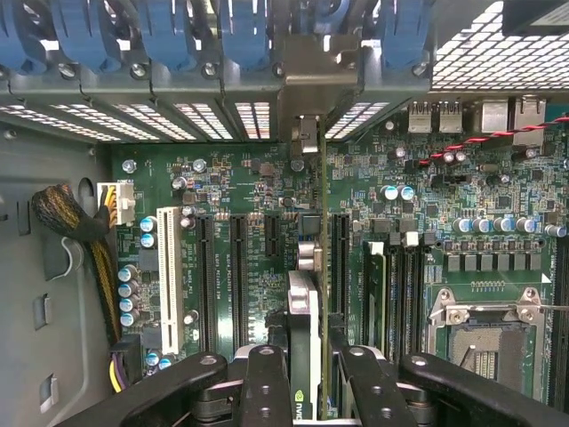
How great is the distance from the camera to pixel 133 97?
0.349ft

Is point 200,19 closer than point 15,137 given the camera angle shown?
Yes

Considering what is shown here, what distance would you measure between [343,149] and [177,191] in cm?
10.3

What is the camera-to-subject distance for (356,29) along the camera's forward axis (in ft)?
0.325

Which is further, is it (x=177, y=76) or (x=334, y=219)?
(x=334, y=219)

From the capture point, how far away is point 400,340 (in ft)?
0.722

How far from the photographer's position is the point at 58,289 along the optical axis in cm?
16.6

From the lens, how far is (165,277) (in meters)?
0.201

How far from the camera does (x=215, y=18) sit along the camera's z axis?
95 millimetres

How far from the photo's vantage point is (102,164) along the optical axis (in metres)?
0.208

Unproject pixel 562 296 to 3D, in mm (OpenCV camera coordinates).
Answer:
(176, 50, 219)

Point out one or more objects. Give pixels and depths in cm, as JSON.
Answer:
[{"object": "green motherboard", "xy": [259, 187], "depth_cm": 21.2}, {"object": "CPU socket", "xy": [480, 330], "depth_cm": 22.0}, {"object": "gpu", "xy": [302, 307], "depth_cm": 13.6}]

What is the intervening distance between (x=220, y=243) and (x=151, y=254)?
41mm

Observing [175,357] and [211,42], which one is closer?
[211,42]

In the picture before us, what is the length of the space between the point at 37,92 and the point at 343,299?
180 mm

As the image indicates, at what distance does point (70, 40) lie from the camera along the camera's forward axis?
0.086 m

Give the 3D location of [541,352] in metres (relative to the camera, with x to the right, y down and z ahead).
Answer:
(0.168, 0.088, 0.225)

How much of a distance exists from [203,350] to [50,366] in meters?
0.082
